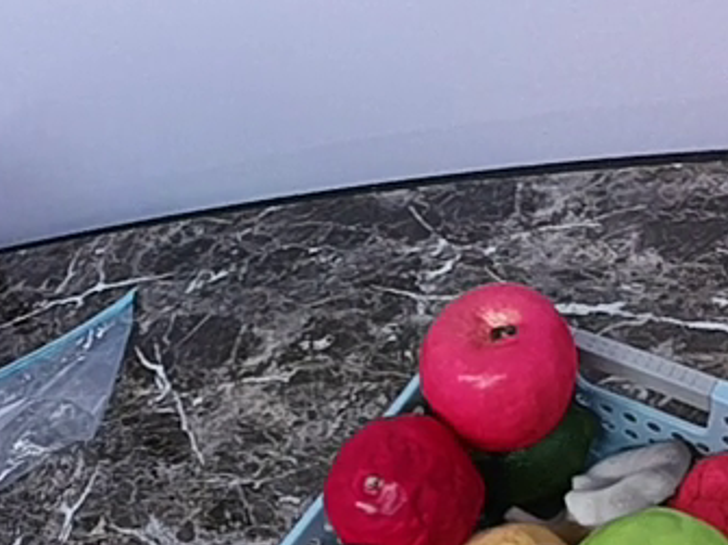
What's the grasp width for the food @ (496, 361)? (Unit: inches) Answer in a sentence.
Answer:
I'd estimate 3 in.
depth from camera for the food @ (496, 361)
(Unit: inches) Answer in a sentence.
Answer:
I'd estimate 13 in.
